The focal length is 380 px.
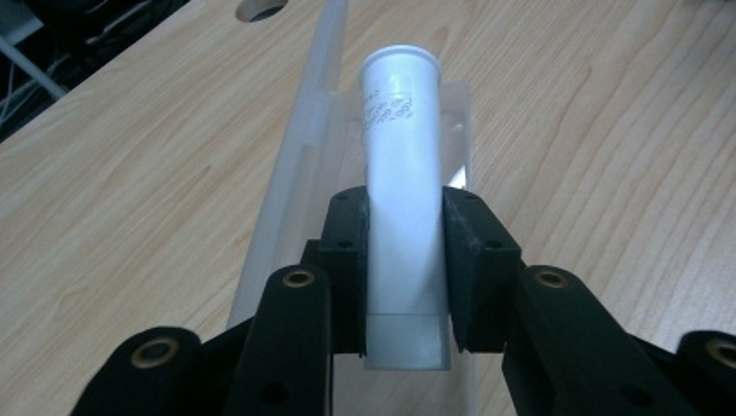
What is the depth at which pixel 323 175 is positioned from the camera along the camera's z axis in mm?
204

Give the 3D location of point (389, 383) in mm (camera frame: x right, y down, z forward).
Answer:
(8, 67, 144)

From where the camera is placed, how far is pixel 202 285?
18.6cm

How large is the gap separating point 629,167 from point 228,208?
200 millimetres

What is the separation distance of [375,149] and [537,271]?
0.054 m

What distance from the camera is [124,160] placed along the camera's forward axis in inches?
9.84

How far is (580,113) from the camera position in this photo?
7.45 inches

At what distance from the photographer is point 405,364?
0.086 meters

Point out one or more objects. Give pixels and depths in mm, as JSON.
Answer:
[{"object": "white plastic tube", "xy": [401, 163], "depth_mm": 101}]

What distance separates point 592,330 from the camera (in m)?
0.059

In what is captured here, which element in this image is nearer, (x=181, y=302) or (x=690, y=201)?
(x=690, y=201)

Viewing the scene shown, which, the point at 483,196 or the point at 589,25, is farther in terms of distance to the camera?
the point at 589,25

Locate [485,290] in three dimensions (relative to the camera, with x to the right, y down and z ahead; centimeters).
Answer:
(2.4, 1.7, 7.7)

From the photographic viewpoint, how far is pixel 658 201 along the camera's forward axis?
0.516 ft

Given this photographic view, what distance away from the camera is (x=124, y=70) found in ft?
1.019

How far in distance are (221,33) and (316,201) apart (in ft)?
0.662

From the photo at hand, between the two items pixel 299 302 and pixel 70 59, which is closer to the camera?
pixel 299 302

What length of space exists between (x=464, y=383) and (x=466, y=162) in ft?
0.336
